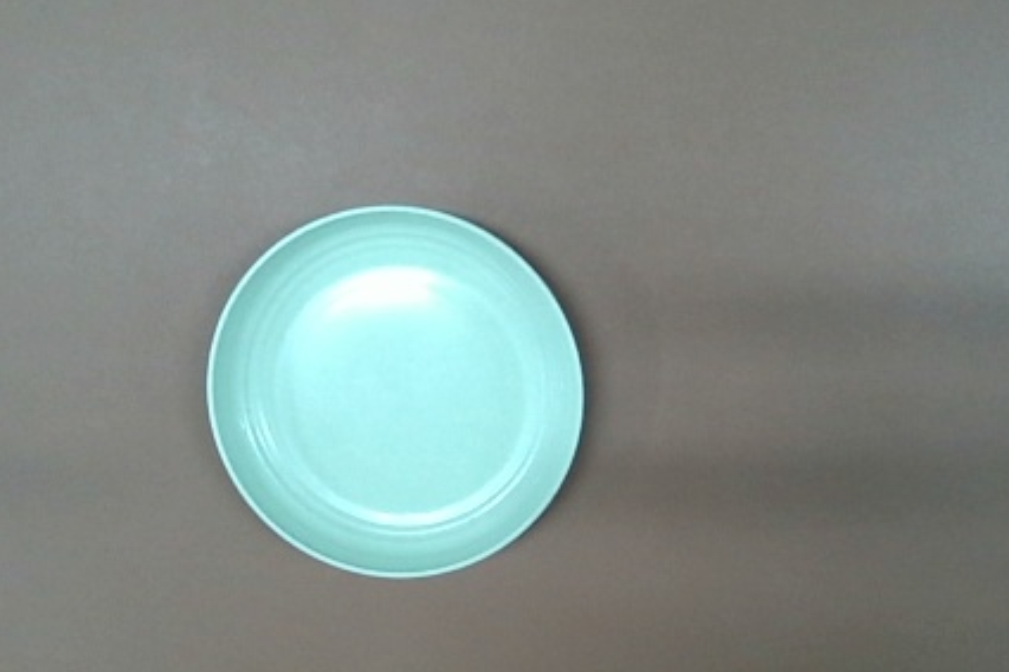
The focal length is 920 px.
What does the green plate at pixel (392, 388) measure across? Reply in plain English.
Looks like 7.9 inches.
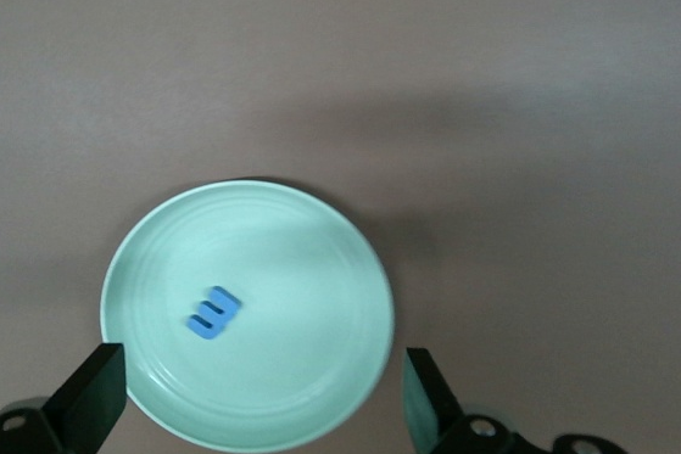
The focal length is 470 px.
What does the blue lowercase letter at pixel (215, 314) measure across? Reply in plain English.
Looks like 1.0 inches.
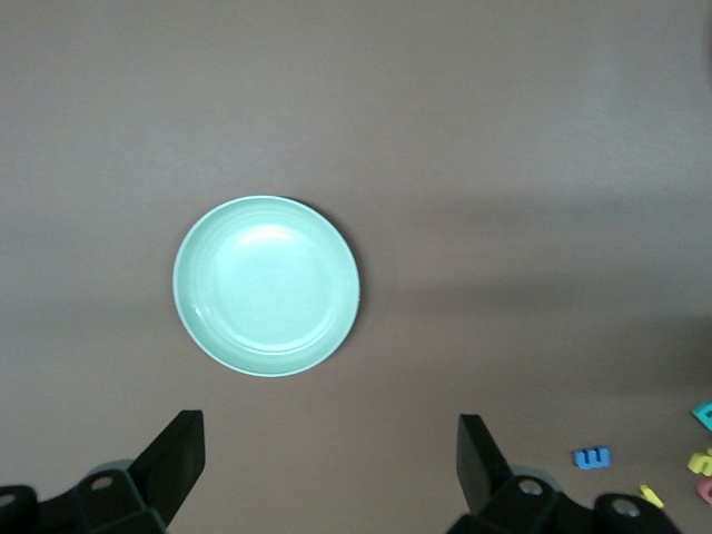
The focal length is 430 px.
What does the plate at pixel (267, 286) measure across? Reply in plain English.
Looks like 7.9 inches.
